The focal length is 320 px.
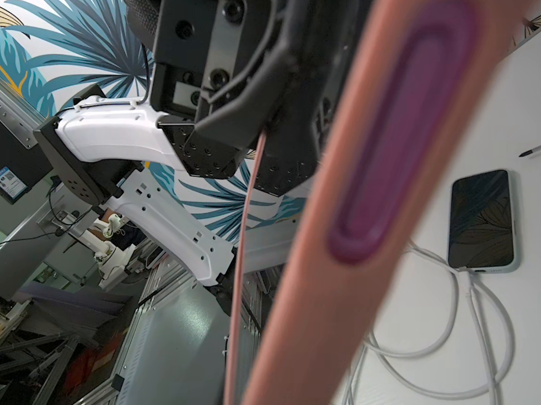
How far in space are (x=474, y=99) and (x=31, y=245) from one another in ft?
3.52

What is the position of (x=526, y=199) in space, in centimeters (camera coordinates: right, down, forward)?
(32.1, -0.6, 42.0)

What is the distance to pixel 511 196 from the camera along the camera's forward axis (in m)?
0.43

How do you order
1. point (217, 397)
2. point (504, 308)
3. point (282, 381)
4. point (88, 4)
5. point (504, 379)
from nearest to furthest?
point (282, 381), point (504, 379), point (504, 308), point (217, 397), point (88, 4)

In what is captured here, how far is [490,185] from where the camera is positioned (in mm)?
456

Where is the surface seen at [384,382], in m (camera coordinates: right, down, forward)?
(0.132, 0.195, 0.399)

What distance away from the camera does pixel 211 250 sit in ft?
1.62

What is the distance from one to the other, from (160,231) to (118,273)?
3.579 ft

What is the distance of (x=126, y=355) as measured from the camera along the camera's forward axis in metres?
0.89

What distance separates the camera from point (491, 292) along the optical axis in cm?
38.2

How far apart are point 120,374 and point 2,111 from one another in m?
0.69

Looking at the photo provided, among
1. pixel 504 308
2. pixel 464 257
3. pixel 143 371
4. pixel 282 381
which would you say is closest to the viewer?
pixel 282 381

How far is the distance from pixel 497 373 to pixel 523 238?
0.503 feet

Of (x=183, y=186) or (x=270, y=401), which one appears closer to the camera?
(x=270, y=401)

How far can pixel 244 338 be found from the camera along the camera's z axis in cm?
11.5

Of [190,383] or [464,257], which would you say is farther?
[190,383]

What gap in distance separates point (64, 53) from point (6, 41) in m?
0.12

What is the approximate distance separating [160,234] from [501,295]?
0.42 m

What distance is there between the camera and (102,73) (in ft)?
2.19

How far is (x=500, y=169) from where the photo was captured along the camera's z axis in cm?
46.2

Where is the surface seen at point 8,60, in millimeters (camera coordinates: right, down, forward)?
(-568, -287, 645)

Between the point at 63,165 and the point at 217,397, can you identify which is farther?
the point at 217,397

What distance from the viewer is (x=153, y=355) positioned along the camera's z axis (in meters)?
0.79
